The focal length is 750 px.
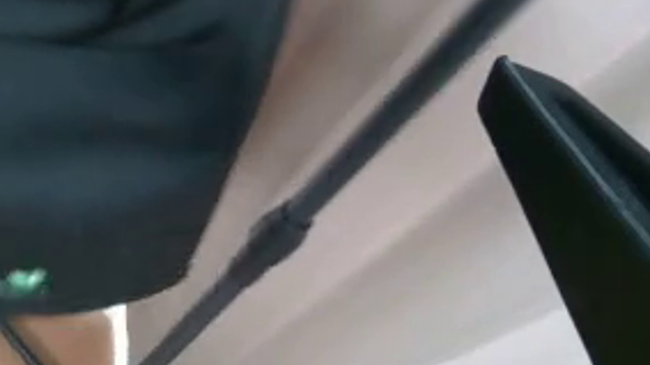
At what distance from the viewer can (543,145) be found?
5.39 inches

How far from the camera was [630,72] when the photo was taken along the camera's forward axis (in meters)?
0.583

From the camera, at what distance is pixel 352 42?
0.691 meters

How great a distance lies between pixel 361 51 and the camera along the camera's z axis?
69.2 cm

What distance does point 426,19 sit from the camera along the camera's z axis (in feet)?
2.095

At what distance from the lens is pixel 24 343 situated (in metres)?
1.161

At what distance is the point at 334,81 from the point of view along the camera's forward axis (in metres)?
0.737
